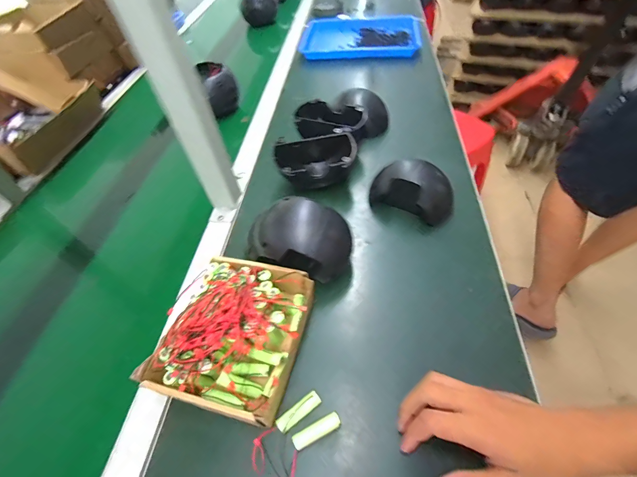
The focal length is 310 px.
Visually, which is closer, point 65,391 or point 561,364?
point 65,391

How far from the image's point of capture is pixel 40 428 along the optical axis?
473 mm

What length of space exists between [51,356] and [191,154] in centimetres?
46.9

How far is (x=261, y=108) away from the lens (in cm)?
79.3

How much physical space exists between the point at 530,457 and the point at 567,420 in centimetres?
5.1

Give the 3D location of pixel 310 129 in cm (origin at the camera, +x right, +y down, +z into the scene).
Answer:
(-1.6, -20.1, 57.4)

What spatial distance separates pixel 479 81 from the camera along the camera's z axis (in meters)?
1.795

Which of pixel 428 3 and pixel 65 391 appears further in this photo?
pixel 428 3

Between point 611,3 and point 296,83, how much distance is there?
4.878 feet

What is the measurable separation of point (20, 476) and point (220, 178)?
47.0cm

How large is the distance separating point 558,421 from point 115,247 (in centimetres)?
89.2

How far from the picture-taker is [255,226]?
1.440 feet

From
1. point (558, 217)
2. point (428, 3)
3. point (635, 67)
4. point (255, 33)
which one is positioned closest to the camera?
point (635, 67)

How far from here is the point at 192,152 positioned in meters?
0.442

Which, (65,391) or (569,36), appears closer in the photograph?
(65,391)

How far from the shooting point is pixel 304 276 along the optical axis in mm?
384

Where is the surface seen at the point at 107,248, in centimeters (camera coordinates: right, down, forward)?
(-51.7, 2.4, 76.5)

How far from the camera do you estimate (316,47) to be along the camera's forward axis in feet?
2.994

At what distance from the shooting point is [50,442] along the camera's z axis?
1.538 ft

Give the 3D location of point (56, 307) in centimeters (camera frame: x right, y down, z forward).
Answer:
(-52.6, 13.7, 62.5)

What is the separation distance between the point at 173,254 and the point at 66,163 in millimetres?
330

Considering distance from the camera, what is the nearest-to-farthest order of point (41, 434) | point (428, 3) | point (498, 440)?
point (498, 440)
point (41, 434)
point (428, 3)

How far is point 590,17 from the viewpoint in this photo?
1374 mm
